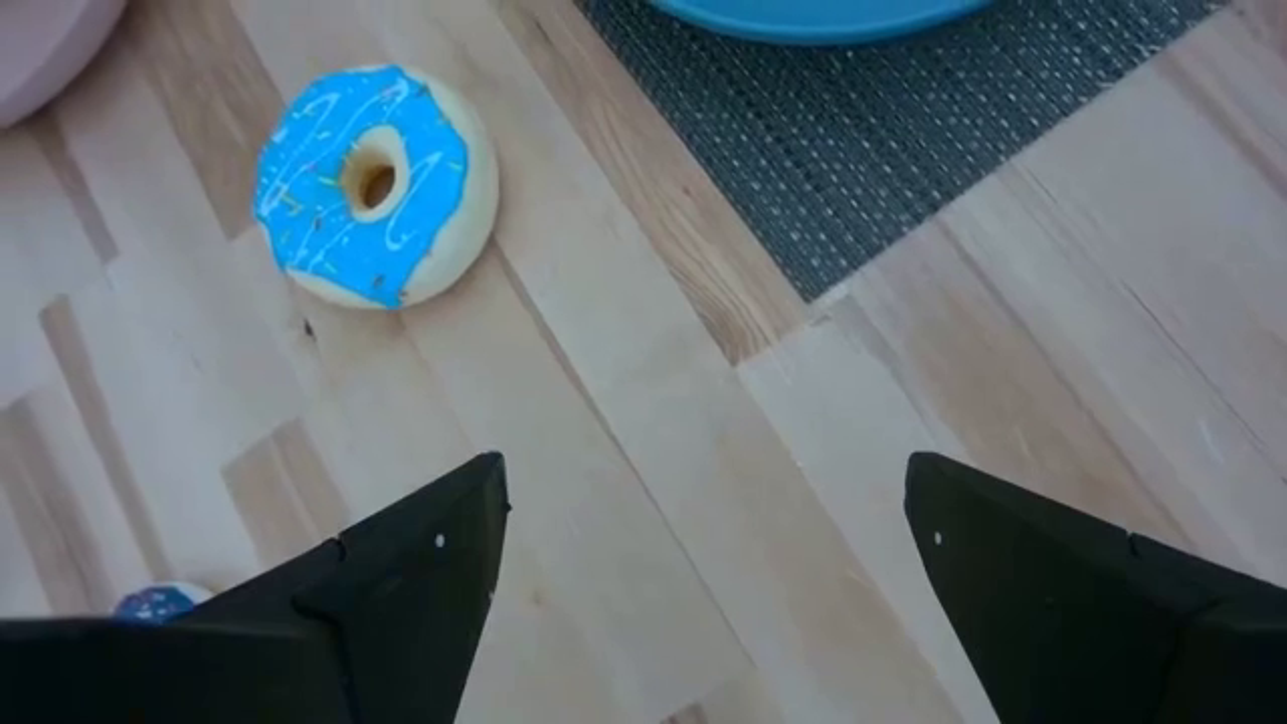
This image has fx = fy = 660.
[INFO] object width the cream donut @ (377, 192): 3.1 inches
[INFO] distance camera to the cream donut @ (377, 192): 8.8 inches
